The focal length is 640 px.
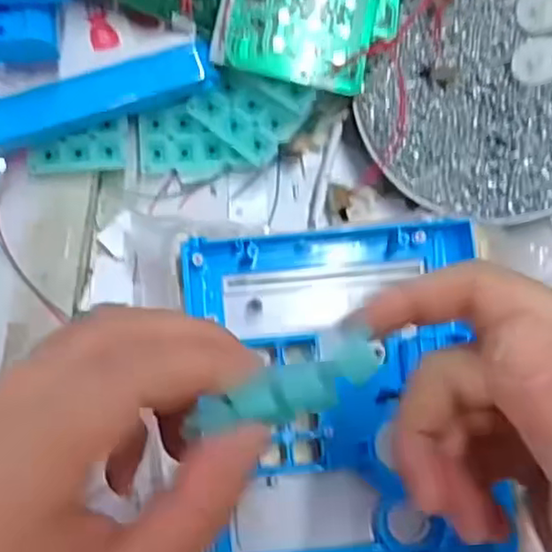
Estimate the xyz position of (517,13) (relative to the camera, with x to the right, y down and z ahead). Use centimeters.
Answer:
(12.3, -13.4, 35.7)

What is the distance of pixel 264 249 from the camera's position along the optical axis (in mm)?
305

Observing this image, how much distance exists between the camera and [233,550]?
277mm

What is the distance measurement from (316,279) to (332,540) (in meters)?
0.120

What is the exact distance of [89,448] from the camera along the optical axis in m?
0.146

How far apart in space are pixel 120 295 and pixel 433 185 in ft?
0.559

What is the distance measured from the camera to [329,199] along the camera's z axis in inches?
13.28

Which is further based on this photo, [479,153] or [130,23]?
[479,153]

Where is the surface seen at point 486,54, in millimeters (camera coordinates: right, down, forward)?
(107, -114, 356)

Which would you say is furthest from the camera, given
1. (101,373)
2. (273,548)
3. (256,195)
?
(256,195)

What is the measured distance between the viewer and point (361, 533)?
28.7 centimetres

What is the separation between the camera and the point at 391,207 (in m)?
0.331

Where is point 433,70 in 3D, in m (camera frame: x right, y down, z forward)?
(0.080, -0.106, 0.354)

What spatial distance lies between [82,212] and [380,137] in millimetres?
156

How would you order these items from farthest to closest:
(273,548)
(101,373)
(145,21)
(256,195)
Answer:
1. (256,195)
2. (145,21)
3. (273,548)
4. (101,373)

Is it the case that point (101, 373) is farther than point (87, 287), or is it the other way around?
point (87, 287)

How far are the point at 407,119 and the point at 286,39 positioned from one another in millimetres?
77

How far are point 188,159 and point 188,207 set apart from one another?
0.025 meters

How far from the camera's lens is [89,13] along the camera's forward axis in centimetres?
30.3

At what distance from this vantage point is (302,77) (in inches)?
12.60

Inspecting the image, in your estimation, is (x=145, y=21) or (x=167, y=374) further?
(x=145, y=21)

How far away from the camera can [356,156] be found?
1.121 feet

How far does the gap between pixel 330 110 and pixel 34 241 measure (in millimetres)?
165
